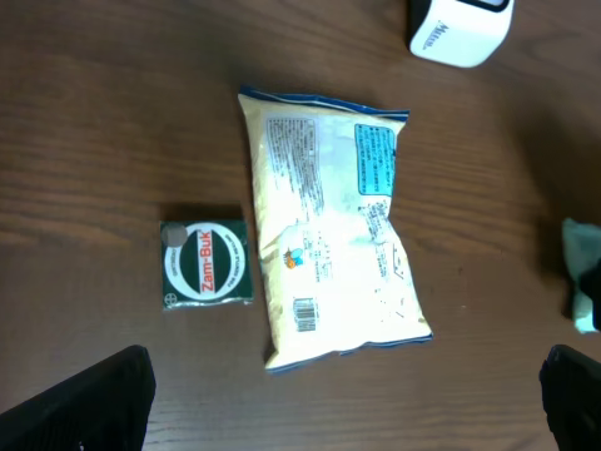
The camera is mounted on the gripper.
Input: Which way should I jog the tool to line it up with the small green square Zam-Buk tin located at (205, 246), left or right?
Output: left
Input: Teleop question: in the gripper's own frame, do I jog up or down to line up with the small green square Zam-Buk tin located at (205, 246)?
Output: down
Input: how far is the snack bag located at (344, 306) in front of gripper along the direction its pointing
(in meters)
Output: 0.177 m
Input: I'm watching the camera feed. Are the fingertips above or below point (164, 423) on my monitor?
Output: above
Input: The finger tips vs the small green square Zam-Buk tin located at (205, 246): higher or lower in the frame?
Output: lower
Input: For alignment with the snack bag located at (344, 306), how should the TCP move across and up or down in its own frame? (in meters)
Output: right 0.001 m, down 0.116 m
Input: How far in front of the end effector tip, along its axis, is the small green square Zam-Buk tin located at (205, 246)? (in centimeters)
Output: 18.7 cm
